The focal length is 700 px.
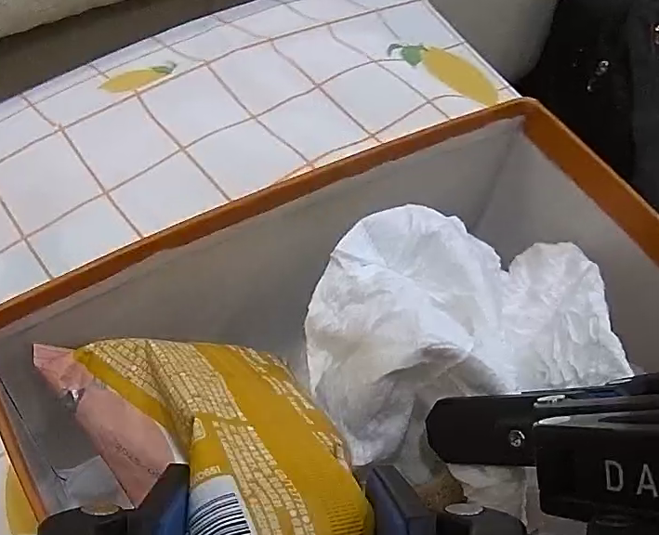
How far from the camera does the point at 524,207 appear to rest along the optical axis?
0.280 m

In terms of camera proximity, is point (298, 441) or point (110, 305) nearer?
point (298, 441)

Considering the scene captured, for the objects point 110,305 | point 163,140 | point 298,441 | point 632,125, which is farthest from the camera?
point 632,125

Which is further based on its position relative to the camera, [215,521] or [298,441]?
[298,441]

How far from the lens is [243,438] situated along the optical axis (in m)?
0.138

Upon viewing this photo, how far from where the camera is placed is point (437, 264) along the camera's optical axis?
191 millimetres

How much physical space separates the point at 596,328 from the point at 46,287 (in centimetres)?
14.6

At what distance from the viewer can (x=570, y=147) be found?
24.8 cm

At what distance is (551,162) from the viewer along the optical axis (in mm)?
258

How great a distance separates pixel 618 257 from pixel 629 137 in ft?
1.864

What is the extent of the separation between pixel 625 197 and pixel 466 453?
0.420ft

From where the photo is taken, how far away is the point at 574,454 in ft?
0.364

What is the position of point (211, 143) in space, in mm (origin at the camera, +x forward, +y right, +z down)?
(375, -64, -69)

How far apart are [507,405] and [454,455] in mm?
21

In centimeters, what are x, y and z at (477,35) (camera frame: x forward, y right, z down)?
(73.6, 16.7, -26.1)

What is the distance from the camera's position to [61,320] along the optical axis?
0.181m

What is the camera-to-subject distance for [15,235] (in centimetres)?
32.1

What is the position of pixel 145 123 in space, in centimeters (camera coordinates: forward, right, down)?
(37.8, -10.3, -8.3)

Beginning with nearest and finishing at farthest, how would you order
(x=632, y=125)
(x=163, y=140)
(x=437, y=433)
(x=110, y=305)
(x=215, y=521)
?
(x=215, y=521)
(x=437, y=433)
(x=110, y=305)
(x=163, y=140)
(x=632, y=125)

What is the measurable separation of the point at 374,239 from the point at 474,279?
0.031 metres

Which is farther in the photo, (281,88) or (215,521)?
(281,88)

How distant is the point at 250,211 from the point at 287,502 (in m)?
0.099

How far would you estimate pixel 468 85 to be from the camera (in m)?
0.466
